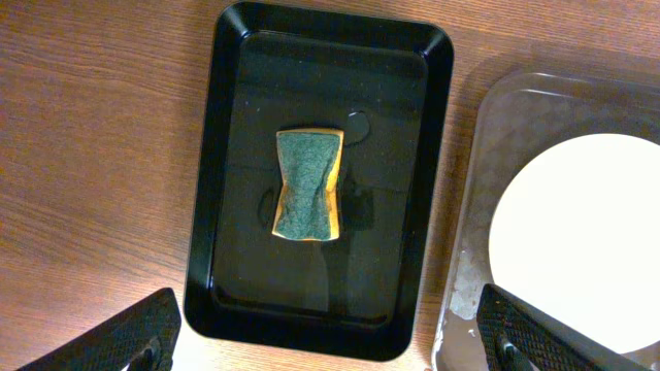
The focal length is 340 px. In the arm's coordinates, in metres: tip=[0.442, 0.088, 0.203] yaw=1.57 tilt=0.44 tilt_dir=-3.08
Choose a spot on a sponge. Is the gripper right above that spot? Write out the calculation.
Sponge: at (307, 186)
Going straight down, the gripper lands at: (336, 222)
Offset right in the picture ≈ -0.023 m
Offset up in the picture ≈ 0.030 m
Picture right, in the arm's axes = (cos(yaw), sin(yaw)) = (cos(1.57), sin(1.57)) = (0.001, 1.000)
Picture up, in the arm's axes = (-sin(yaw), cos(yaw)) = (-1.000, 0.001)
Move = offset right * picture right + offset up * picture up = -0.023 * (0.001, 1.000) + 0.030 * (-1.000, 0.001) = (-0.030, -0.023) m
Goal = tip + move = (0.442, 0.088) + (-0.030, -0.023) = (0.412, 0.065) m
Distance to move = sqrt((-0.030)^2 + (-0.023)^2) = 0.038 m
Lined up (within 0.02 m)? 0.038 >= 0.02, so no
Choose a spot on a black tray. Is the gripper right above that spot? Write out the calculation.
Black tray: at (211, 206)
Going straight down, the gripper lands at: (336, 222)
Offset right in the picture ≈ -0.110 m
Offset up in the picture ≈ 0.011 m
Picture right, in the arm's axes = (cos(yaw), sin(yaw)) = (cos(1.57), sin(1.57)) = (0.001, 1.000)
Picture up, in the arm's axes = (-sin(yaw), cos(yaw)) = (-1.000, 0.001)
Move = offset right * picture right + offset up * picture up = -0.110 * (0.001, 1.000) + 0.011 * (-1.000, 0.001) = (-0.011, -0.110) m
Goal = tip + move = (0.442, 0.088) + (-0.011, -0.110) = (0.431, -0.022) m
Distance to move = sqrt((-0.011)^2 + (-0.110)^2) = 0.111 m
Lined up (within 0.02 m)? 0.111 >= 0.02, so no
